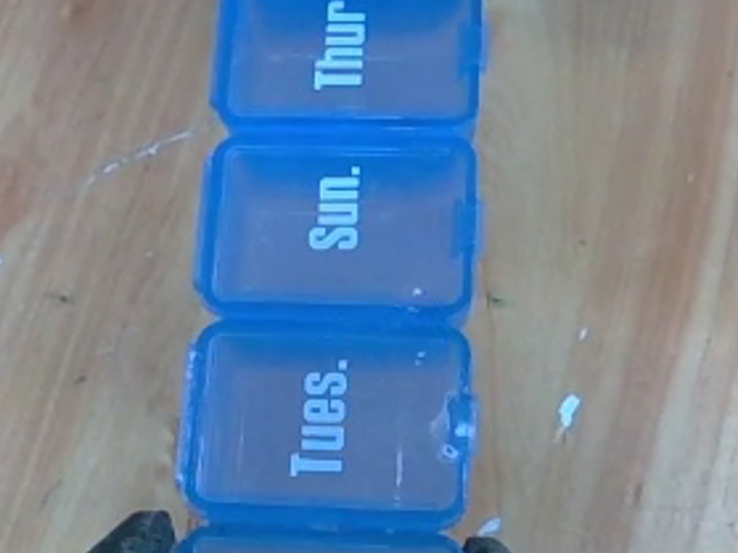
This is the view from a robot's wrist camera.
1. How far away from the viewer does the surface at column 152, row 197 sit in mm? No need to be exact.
216 mm
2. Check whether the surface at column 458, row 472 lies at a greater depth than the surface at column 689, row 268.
no
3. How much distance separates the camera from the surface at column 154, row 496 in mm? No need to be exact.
190 mm
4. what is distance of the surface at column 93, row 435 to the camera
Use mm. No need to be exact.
196 mm
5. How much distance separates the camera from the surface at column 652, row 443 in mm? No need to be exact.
187 mm
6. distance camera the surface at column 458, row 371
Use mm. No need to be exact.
140 mm
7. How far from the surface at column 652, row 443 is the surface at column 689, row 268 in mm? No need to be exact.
35 mm
